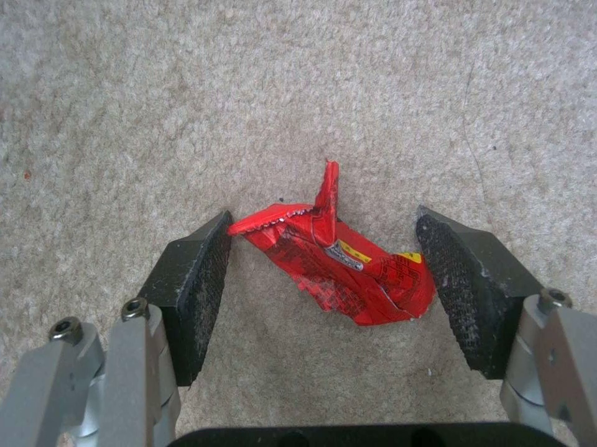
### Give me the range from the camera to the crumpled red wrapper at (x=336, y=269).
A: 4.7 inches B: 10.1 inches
A

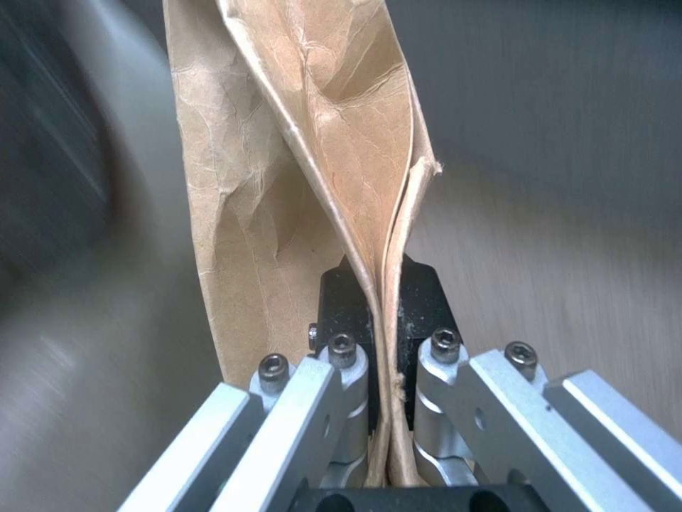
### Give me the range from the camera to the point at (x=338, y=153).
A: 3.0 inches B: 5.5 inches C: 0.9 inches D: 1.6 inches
B

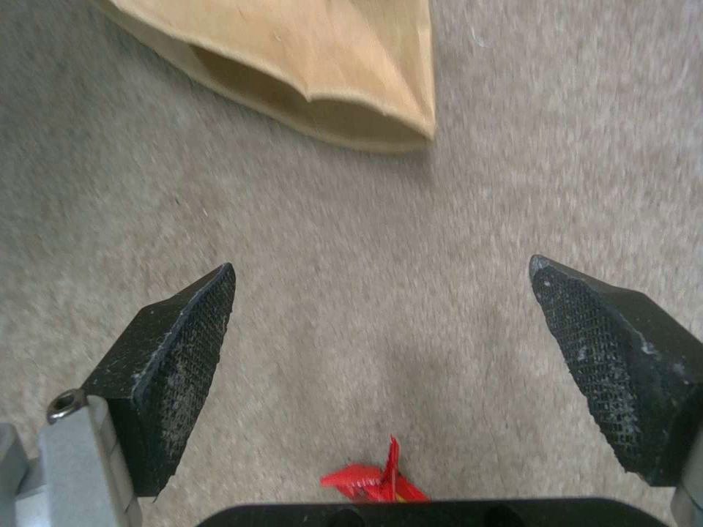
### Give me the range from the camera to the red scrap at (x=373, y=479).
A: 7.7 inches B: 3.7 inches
A

